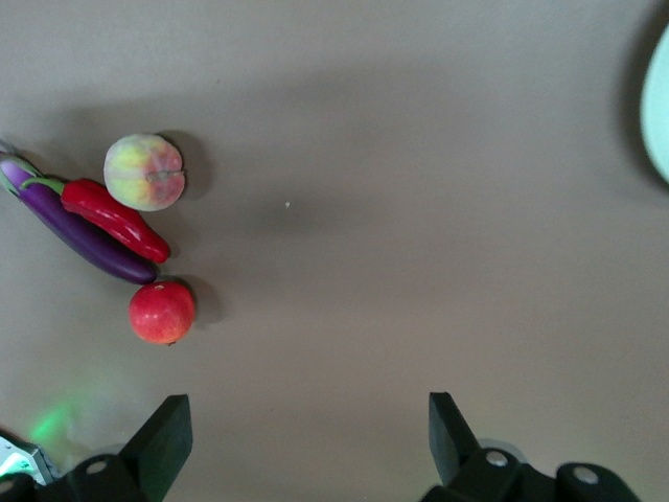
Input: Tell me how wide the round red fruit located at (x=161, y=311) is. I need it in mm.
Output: Around 77 mm
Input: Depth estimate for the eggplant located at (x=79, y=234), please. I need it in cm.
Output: Around 46.1 cm
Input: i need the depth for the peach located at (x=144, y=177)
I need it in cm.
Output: Around 38.9 cm
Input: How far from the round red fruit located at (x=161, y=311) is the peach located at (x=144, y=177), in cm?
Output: Around 17.7 cm
